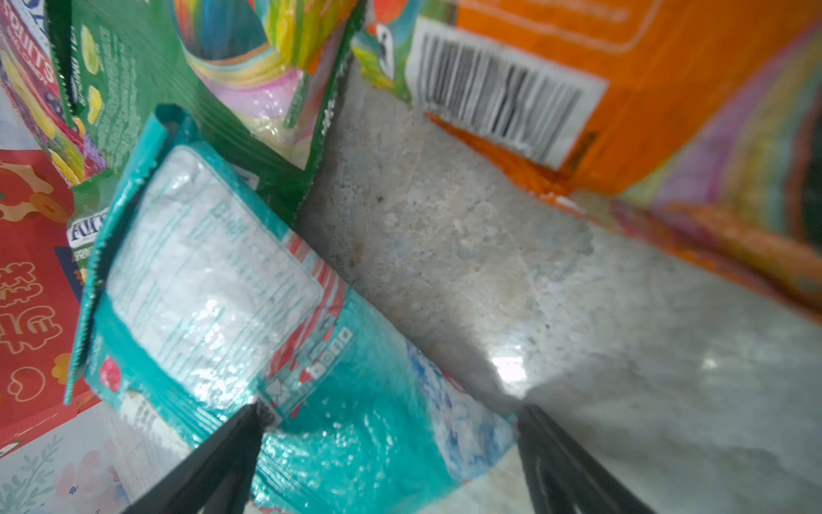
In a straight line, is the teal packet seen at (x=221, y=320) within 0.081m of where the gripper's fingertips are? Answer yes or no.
Yes
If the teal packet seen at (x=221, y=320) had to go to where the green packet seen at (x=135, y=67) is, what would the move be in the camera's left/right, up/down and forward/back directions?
Left: 0.047m, then up: 0.087m, then forward: 0.024m
